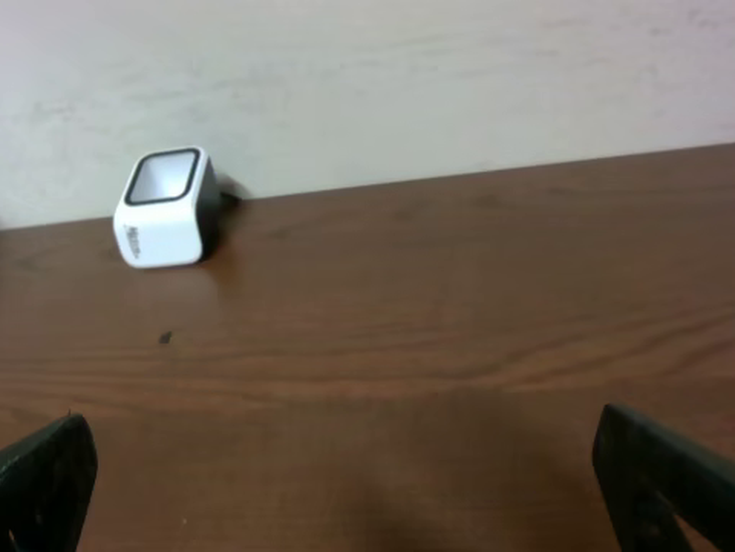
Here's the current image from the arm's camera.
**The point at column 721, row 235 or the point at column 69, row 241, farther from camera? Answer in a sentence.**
Between the point at column 721, row 235 and the point at column 69, row 241, the greater distance from the camera belongs to the point at column 69, row 241.

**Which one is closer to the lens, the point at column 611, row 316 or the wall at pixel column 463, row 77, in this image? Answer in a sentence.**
Between the point at column 611, row 316 and the wall at pixel column 463, row 77, the lens is nearest to the point at column 611, row 316.

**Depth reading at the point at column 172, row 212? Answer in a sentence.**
The point at column 172, row 212 sits 18.6 in from the camera.

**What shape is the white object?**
It is roughly a cube with rounded corners.

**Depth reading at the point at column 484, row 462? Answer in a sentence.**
The point at column 484, row 462 sits 10.8 in from the camera.

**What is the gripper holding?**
Nothing, it's empty.

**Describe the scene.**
A small white, boxy object with a dark-edged square on its top sits on a brown wood-grain surface. Behind it is a pale, whitish surface with faint marks. Two dark gripper fingers show at the lower left and lower right.

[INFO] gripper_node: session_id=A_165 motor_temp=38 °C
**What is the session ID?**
A_165

